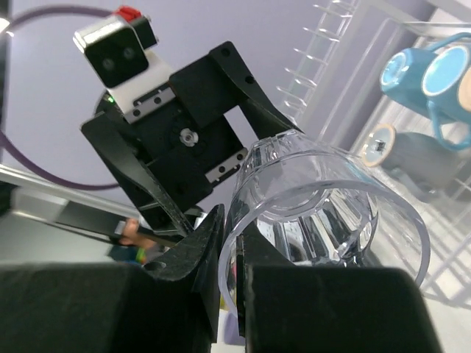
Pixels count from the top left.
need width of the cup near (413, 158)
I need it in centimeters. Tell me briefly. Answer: Around 7.4 cm across.
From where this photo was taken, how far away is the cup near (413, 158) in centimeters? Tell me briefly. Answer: 37.8 cm or so.
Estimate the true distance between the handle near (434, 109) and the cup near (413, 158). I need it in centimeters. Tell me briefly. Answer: Roughly 6.9 cm.
